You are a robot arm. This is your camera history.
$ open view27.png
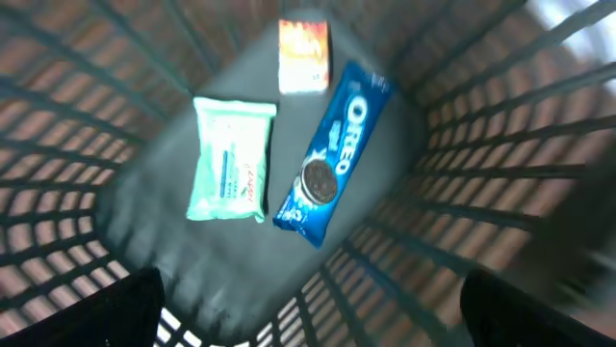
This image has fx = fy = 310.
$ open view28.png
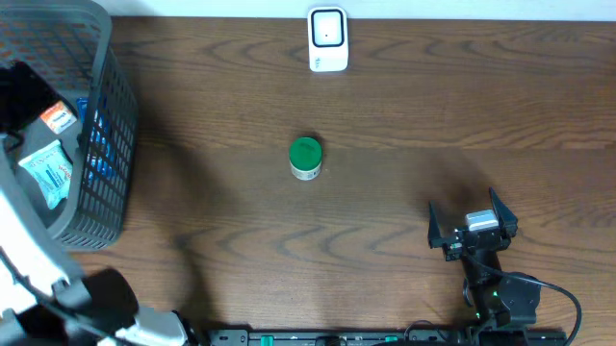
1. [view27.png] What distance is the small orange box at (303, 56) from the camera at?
About 35.3 cm.
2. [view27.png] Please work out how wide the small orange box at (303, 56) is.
About 5.7 cm.
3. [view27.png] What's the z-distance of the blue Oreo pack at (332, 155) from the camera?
About 34.7 cm.
